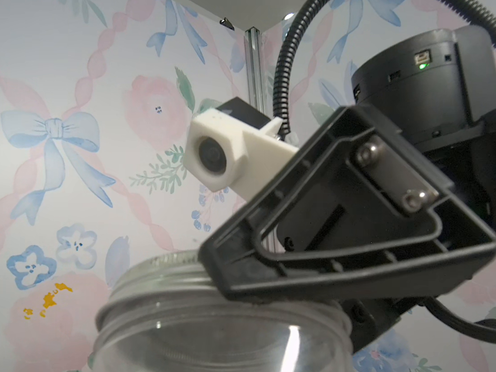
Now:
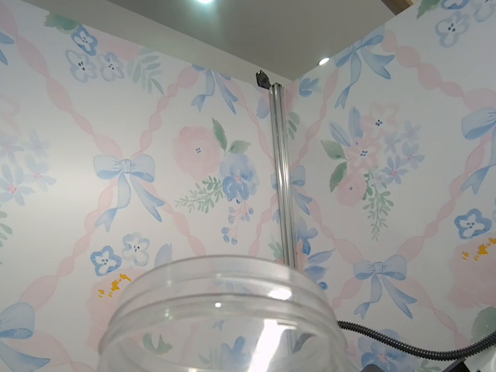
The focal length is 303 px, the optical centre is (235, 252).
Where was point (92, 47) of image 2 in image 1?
out of view
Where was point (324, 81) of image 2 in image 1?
[314, 27]
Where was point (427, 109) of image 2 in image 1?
hidden
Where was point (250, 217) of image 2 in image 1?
[225, 197]
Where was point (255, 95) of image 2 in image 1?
[228, 41]
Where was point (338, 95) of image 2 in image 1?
[332, 46]
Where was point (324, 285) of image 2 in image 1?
hidden
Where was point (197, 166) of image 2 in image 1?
[157, 131]
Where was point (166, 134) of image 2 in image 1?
[113, 85]
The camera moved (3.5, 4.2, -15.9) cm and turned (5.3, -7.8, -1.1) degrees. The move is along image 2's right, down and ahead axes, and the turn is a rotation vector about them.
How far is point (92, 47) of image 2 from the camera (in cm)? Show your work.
Match in image 1: out of view, so can't triangulate
Depth by eye ≈ 65.0 cm
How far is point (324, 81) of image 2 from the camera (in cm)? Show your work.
Match in image 1: (314, 27)
Lens distortion: small, but non-square pixels can throw off triangulation
Depth by eye ≈ 87.8 cm
